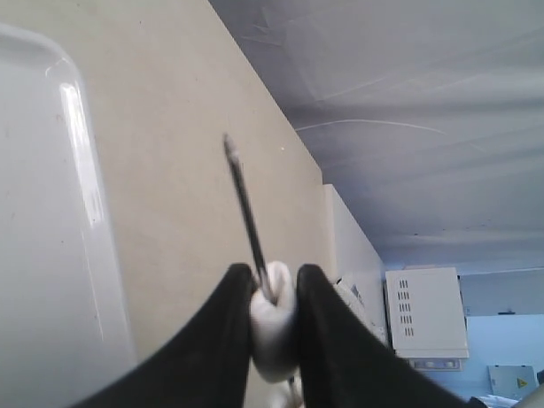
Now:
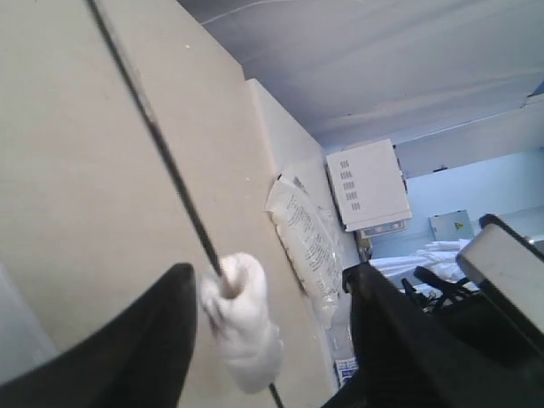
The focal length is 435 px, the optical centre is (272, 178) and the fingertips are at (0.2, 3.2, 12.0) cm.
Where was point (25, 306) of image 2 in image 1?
[130, 340]
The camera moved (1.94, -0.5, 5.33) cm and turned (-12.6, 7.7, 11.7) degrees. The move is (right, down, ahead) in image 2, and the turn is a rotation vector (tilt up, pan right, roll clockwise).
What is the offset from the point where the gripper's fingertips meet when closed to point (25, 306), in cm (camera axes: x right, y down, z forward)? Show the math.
Same point in image 1: (130, 340)
Lens distortion: small
Corrected for the turn = (130, 340) rotated by (12.6, -7.7, -11.7) degrees = (100, 274)
Shift in x = 100 - 25 = 75 px
Pixels from centre = 100 - 272 = -172 px
Depth = (focal length * move right - pixels from centre * move ahead) / shift = (435 * 1.94 - (-172) * 5.33) / 75 = (843.9 - (-916.76)) / 75 = 1760.66 / 75 = 23.5 cm
Right of the camera = (x - centre x) * depth / focal length = (25 - 272) * 23.5 / 435 = -13.3 cm
Down from the camera = (y - centre y) * depth / focal length = (306 - 178) * 23.5 / 435 = 6.9 cm
From the fingertips = (right, down, depth) - fingertips = (-13.3, 6.9, 23.5) - (0.2, 3.2, 12.0) = (-13.5, 3.7, 11.5) cm
If I closed now, would that point be between the fingertips? no
